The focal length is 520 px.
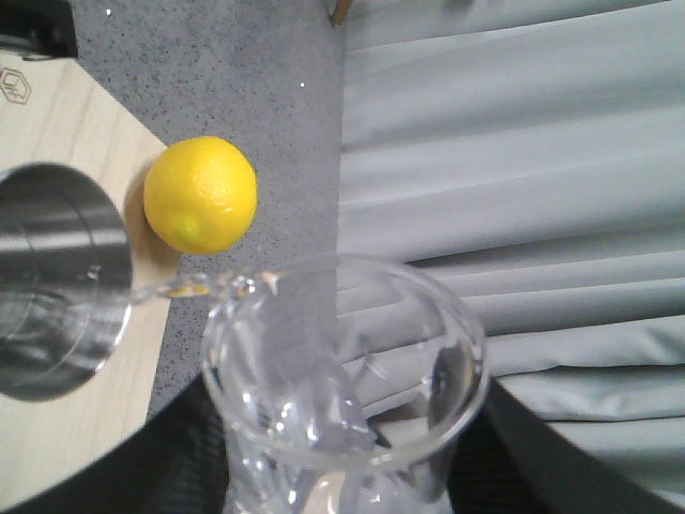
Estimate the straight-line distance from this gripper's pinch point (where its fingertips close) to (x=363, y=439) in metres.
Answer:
0.017

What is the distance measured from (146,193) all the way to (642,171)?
21.06 inches

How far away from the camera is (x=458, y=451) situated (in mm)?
99

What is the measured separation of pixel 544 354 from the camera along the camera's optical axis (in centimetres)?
53.6

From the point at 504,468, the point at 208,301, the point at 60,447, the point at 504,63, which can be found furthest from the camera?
the point at 504,63

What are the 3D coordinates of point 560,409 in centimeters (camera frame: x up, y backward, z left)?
(-15.9, -51.3, -20.8)

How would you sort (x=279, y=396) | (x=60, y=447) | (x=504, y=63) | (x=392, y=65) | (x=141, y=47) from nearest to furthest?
(x=279, y=396)
(x=60, y=447)
(x=141, y=47)
(x=504, y=63)
(x=392, y=65)

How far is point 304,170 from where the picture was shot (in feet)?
2.030

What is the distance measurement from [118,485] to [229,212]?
0.785 ft

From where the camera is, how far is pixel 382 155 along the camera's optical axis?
751 mm

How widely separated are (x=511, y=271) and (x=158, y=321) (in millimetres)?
405

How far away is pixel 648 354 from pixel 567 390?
3.26 inches

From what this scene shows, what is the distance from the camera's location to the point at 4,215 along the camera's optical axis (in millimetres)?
108

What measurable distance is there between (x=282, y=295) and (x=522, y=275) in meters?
0.521

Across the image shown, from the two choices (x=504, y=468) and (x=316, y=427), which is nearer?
(x=504, y=468)

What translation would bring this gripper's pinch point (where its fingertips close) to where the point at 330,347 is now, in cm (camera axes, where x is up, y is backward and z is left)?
(0.8, -0.6, 0.4)

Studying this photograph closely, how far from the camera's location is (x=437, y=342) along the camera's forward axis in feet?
0.512

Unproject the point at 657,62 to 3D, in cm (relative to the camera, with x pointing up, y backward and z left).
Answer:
(22.2, -64.3, -37.9)

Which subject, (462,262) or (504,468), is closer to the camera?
(504,468)

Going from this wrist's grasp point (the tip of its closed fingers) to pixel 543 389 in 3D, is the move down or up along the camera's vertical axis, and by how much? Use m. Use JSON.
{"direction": "down", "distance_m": 0.111}

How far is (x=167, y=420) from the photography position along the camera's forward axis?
84 millimetres

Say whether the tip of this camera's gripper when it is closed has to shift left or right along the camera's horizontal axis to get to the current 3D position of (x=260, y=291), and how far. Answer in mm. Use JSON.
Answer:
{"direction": "left", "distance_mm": 18}

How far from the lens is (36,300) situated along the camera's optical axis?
0.382 ft

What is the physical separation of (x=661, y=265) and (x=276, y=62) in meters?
0.458

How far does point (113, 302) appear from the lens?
0.124 m

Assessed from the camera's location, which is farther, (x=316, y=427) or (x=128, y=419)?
(x=128, y=419)

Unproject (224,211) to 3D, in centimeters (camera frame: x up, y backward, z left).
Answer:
(1.9, -29.6, 6.9)
